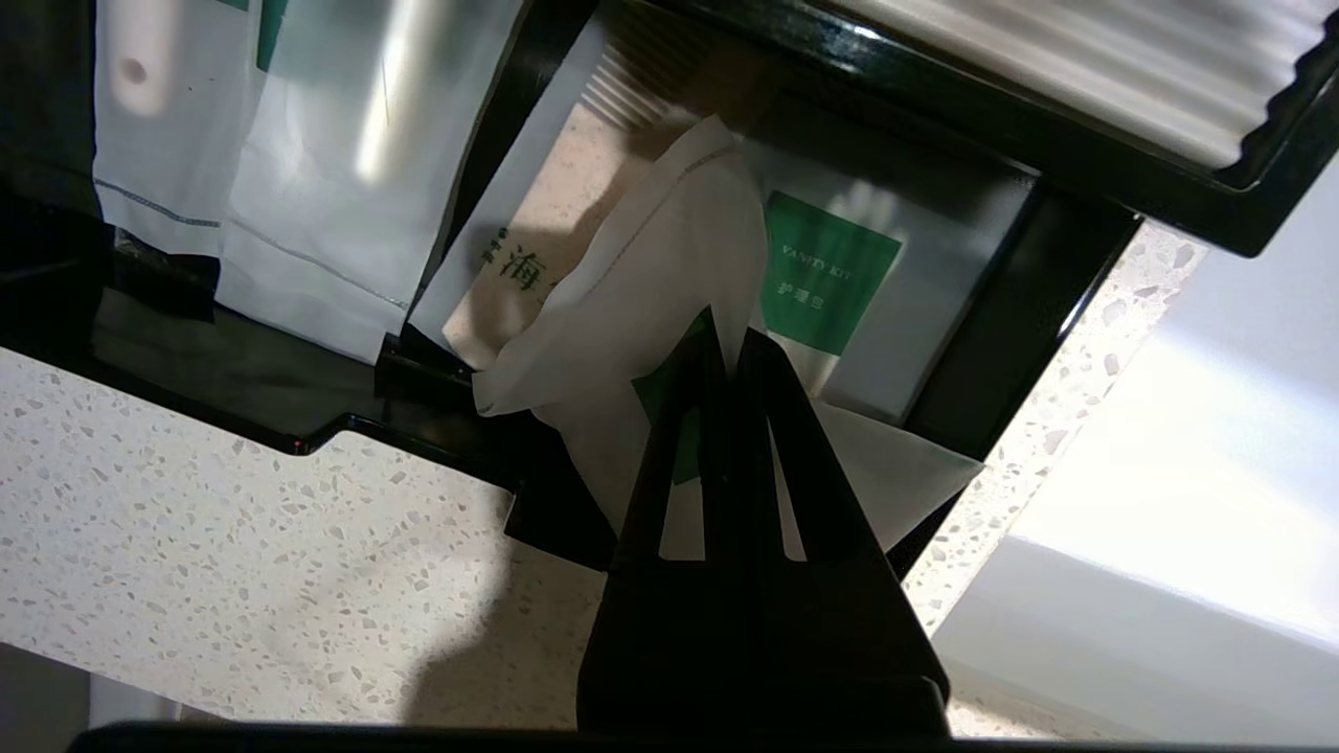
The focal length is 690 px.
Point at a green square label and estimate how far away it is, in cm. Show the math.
Location: (830, 259)
Opposite edges: (787, 337), (837, 217)
Apparent size = sqrt((837 - 787)^2 + (337 - 217)^2) = 130 px
True size ≈ 2.8 cm
Depth = focal length * true size / apparent size = 690 * 2.8 / 130 = 14.9 cm
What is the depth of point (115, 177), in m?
0.16
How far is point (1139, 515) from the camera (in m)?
0.33
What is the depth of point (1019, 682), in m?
0.24
